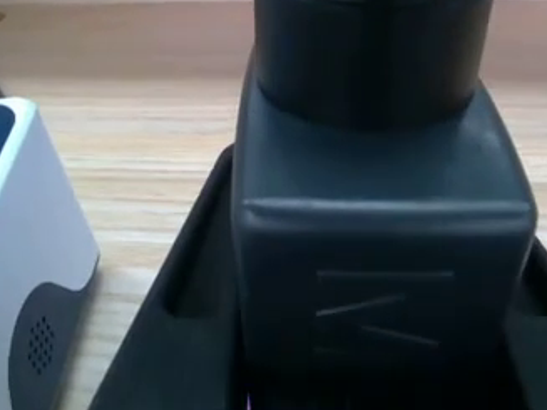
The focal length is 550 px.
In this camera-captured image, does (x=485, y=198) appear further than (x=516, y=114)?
No

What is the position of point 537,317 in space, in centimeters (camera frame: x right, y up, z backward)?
(3.9, -1.7, -8.0)

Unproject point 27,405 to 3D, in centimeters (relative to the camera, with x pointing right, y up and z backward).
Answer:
(-6.2, -5.1, -14.4)

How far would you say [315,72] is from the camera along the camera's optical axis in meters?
0.067

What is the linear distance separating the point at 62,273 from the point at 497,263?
0.140 m

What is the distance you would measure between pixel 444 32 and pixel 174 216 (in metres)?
0.181

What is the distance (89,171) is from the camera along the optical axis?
0.264 meters

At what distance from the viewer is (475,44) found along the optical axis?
0.067 meters

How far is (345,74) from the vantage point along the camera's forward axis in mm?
66

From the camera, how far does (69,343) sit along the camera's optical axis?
17.0cm

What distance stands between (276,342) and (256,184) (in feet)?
0.073

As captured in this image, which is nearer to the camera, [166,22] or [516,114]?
[516,114]

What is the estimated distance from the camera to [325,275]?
0.064m

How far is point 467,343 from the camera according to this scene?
7.1cm

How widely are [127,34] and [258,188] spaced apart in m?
0.367

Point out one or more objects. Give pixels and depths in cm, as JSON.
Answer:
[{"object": "small dark bottle", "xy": [383, 210], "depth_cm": 6.1}]

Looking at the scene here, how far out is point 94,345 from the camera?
7.30 inches

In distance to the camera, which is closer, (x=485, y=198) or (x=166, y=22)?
(x=485, y=198)
